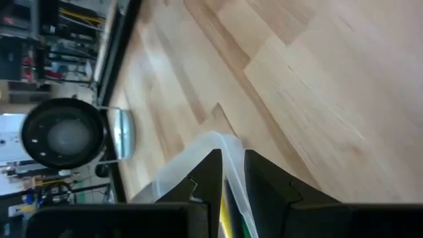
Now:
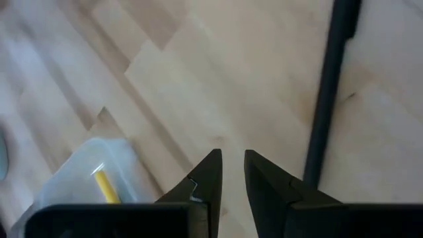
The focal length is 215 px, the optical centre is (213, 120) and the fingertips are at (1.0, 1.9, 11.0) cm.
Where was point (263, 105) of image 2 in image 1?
out of view
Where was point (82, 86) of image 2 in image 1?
[200, 83]
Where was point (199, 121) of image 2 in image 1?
[328, 126]
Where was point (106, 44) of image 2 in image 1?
[228, 43]
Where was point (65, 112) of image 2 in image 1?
[182, 107]
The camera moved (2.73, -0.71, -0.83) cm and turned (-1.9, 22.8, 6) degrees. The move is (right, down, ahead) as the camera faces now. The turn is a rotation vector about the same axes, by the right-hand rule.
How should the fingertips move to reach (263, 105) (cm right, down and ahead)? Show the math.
Match in image 1: out of view, so can't triangulate
Depth by eye ≈ 15.6 cm
Right of the camera = (x - centre x) * depth / focal length = (263 - 213) * 15.6 / 215 = 3.6 cm
Down from the camera = (y - centre y) * depth / focal length = (105 - 120) * 15.6 / 215 = -1.1 cm
From the fingertips = (right, down, depth) - fingertips = (3.6, -1.1, 15.6) - (1.0, 1.9, 11.0) = (2.6, -3.0, 4.6) cm
Between the fingers? no
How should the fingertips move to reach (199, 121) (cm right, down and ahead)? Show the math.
Match in image 1: (328, 126)
Lens distortion: small
With the camera's turn undone = (328, 126) rotated by (1.9, -22.8, -6) degrees = (233, 112)
Shift in x = 233 - 199 = 34 px
Pixels from centre = 233 - 213 = 20 px
Depth = (focal length * move right - pixels from centre * move ahead) / shift = (215 * 2.73 - 20 * (-0.83)) / 34 = (586.95 - (-16.6)) / 34 = 603.55 / 34 = 17.8 cm
Right of the camera = (x - centre x) * depth / focal length = (199 - 213) * 17.8 / 215 = -1.2 cm
Down from the camera = (y - centre y) * depth / focal length = (121 - 120) * 17.8 / 215 = 0.1 cm
From the fingertips = (right, down, depth) - fingertips = (-1.2, 0.1, 17.8) - (1.0, 1.9, 11.0) = (-2.2, -1.8, 6.8) cm
Between the fingers? no
